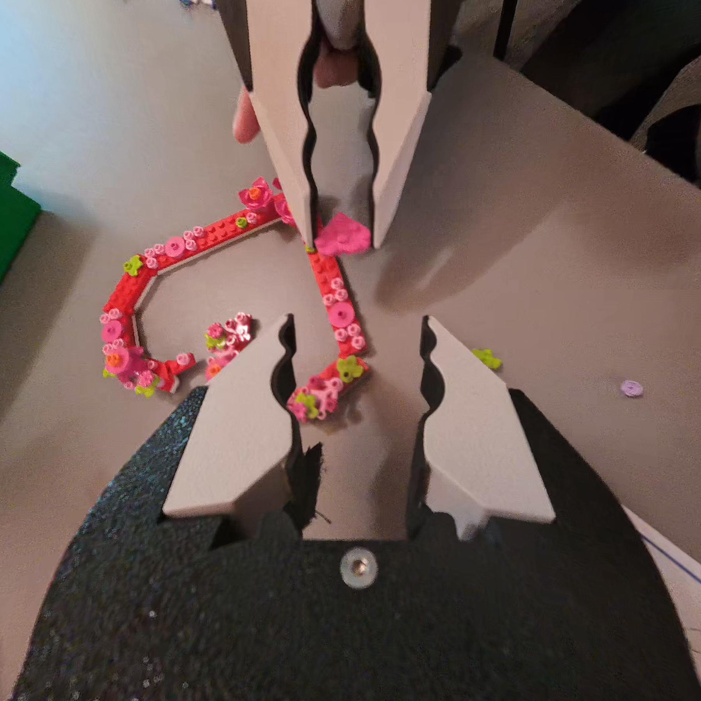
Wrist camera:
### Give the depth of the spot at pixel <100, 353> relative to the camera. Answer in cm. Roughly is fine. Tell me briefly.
About 23 cm from the camera.

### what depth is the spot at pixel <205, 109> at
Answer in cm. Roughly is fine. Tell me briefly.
It's roughly 27 cm from the lens.

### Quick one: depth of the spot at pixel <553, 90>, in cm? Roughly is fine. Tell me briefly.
Close to 22 cm.

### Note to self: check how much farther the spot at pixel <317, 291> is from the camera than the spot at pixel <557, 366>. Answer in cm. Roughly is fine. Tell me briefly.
Roughly 4 cm farther from the camera.

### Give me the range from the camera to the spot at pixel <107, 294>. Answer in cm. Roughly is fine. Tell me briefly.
About 24 cm from the camera.

